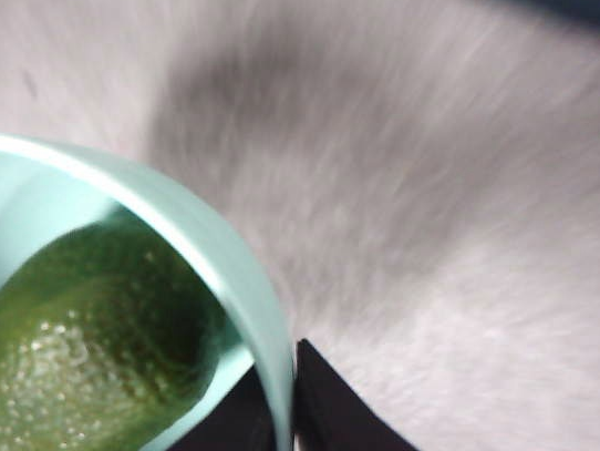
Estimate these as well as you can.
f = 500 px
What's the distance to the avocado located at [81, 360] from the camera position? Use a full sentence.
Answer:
The camera sees the avocado located at [81, 360] at a depth of 11.4 cm.
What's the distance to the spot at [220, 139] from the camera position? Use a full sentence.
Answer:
The camera sees the spot at [220, 139] at a depth of 18.3 cm.
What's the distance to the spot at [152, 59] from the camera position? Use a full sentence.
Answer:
The camera sees the spot at [152, 59] at a depth of 18.2 cm.
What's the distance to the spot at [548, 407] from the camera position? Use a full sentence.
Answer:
The camera sees the spot at [548, 407] at a depth of 17.9 cm.
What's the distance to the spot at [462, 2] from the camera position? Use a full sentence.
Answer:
The camera sees the spot at [462, 2] at a depth of 15.6 cm.
